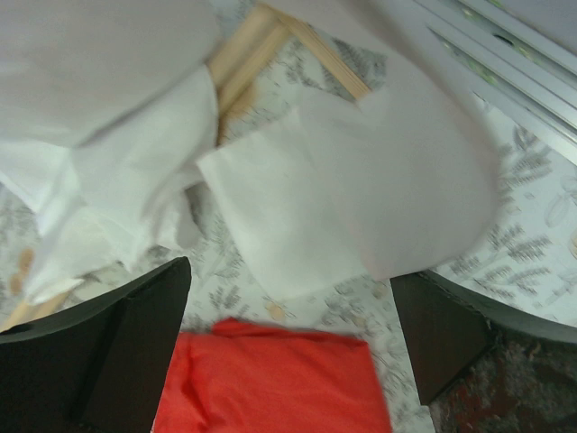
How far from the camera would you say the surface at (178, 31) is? Roughly 0.26 m.
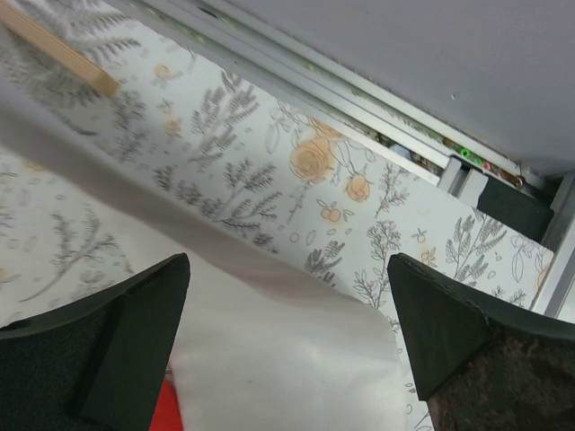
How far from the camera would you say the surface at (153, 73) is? Roughly 0.25 m.
